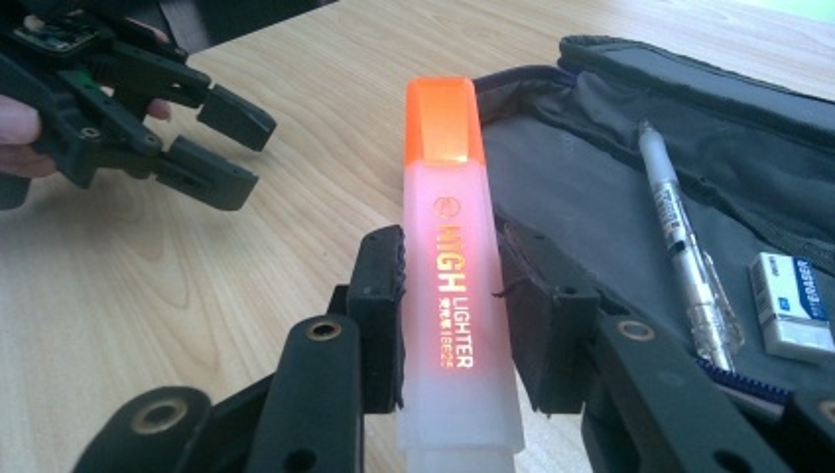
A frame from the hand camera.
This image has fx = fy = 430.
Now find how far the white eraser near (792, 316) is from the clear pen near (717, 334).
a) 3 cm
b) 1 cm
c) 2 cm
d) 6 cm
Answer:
a) 3 cm
